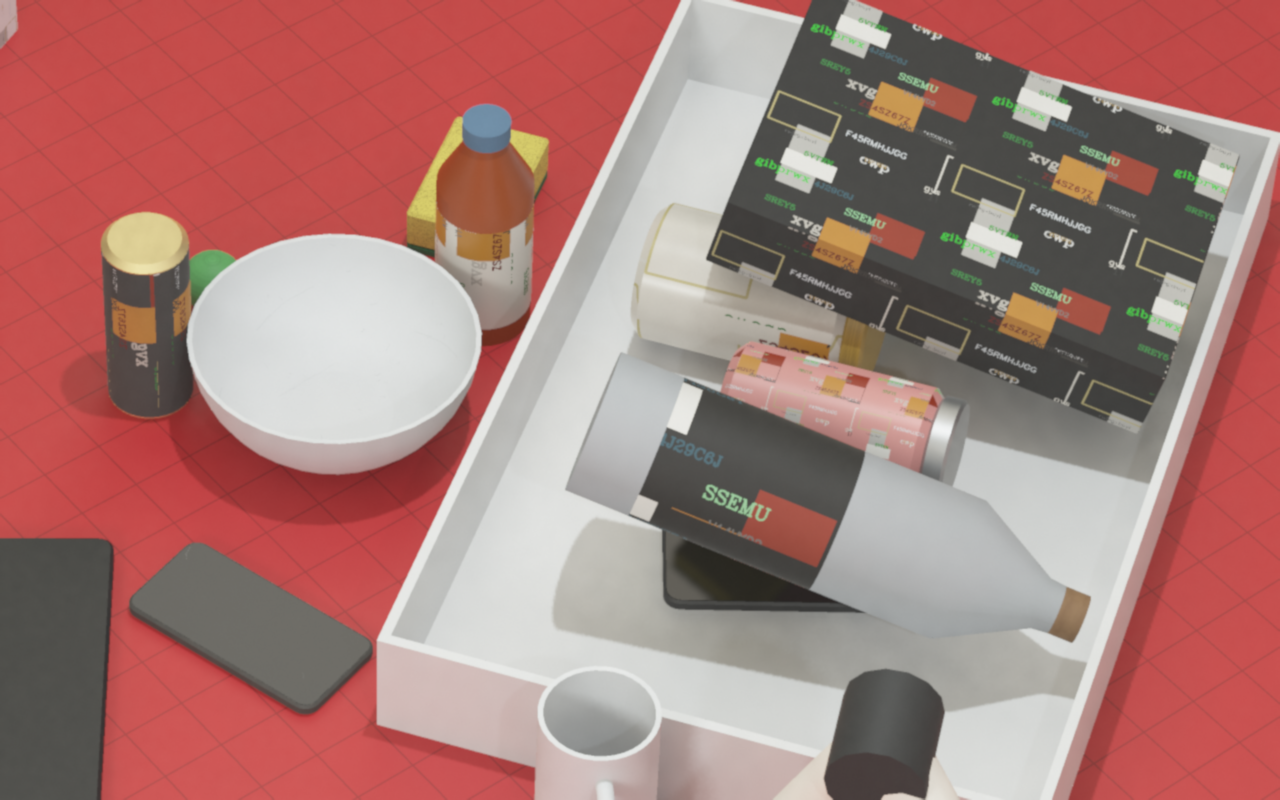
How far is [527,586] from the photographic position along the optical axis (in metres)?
3.21

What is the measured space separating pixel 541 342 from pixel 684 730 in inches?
13.26

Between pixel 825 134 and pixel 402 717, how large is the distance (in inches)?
17.92

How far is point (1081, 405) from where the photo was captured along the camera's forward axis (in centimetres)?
325.6

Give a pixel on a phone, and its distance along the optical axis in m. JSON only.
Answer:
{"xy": [251, 628], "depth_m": 3.174}

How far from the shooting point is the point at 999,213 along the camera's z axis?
3.26 m

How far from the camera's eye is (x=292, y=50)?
3.54 meters

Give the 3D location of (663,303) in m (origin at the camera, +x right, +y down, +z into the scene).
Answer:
(0.015, -0.060, 3.301)

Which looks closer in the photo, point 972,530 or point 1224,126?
point 972,530

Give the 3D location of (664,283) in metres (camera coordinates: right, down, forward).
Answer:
(0.015, -0.072, 3.297)

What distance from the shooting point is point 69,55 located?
11.575 feet

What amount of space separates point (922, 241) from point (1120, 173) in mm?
152

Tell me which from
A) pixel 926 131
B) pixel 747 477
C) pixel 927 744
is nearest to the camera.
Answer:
pixel 927 744

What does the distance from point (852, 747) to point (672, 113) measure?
84.2cm

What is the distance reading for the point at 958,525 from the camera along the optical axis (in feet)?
10.18

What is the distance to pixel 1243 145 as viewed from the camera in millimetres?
3418

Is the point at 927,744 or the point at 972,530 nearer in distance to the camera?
the point at 927,744

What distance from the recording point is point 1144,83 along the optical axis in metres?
3.55
